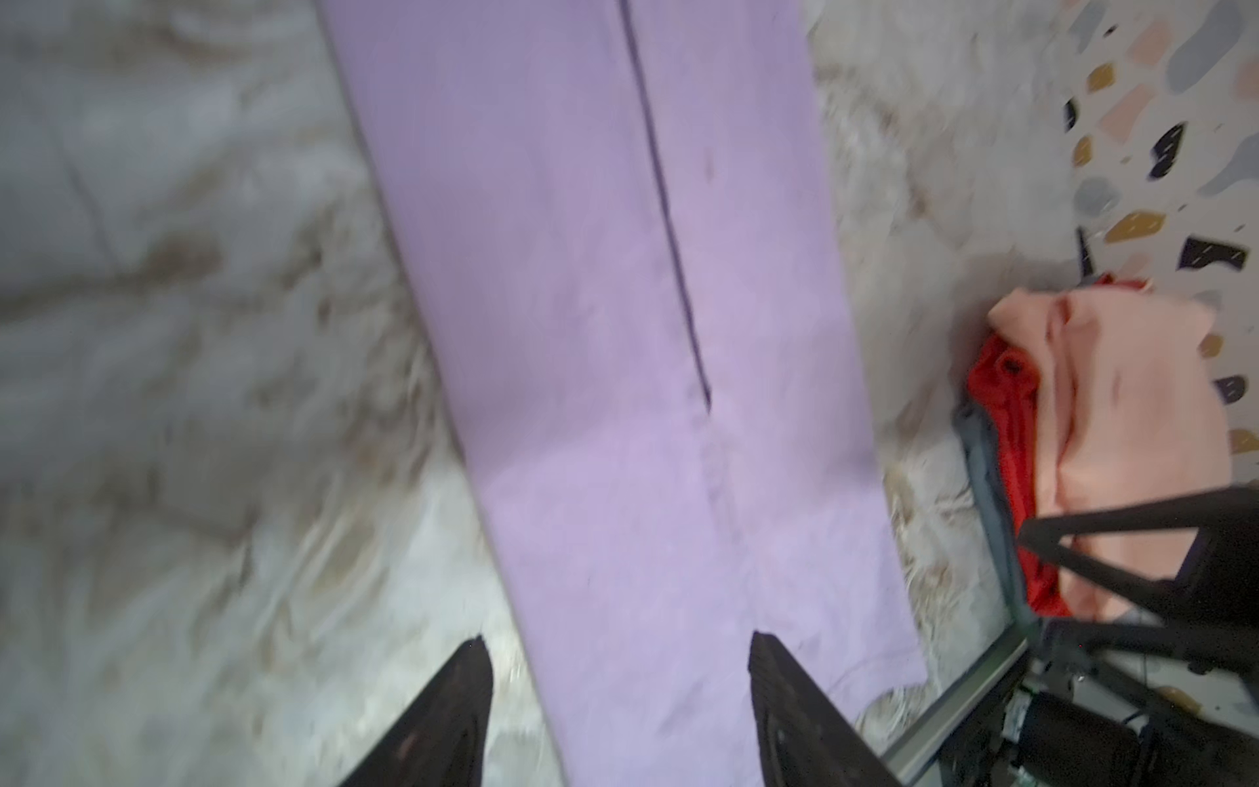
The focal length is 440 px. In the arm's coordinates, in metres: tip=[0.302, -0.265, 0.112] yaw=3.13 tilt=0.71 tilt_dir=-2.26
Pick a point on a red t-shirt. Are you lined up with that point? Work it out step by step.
Red t-shirt: at (1001, 394)
Spot straight below the gripper: (506, 564)
Error right in the image ≈ 0.335 m
Error up in the image ≈ 0.075 m
Image right, in the arm's axes = (cos(yaw), sin(yaw)) = (cos(3.13), sin(3.13)) = (-1.000, 0.012)
Image up, in the arm's axes = (-sin(yaw), cos(yaw)) = (-0.012, -1.000)
Move = error right · image right + error up · image up = 0.335 · (-1.000, 0.012) + 0.075 · (-0.012, -1.000) = (-0.336, -0.071) m
Target = tip + move = (0.302, -0.265) + (-0.336, -0.071) = (-0.034, -0.336) m
Distance to move = √((-0.336)² + (-0.071)²) = 0.343 m
Lined up (within 0.02 m)? 0.343 ≥ 0.02, so no
